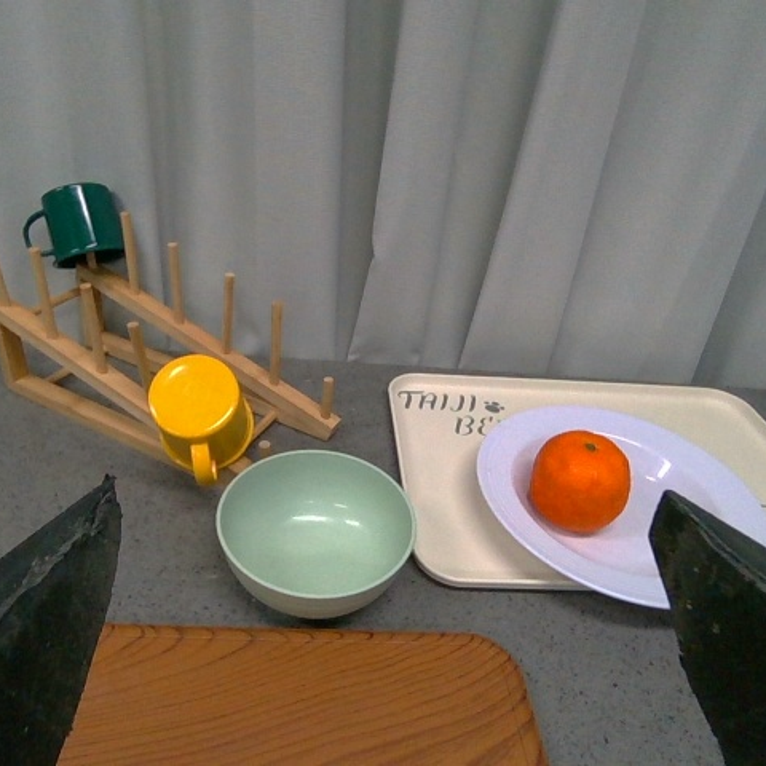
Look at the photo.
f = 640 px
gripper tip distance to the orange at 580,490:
16.4 inches.
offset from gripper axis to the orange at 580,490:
7.2 inches to the right, 9.2 inches down.
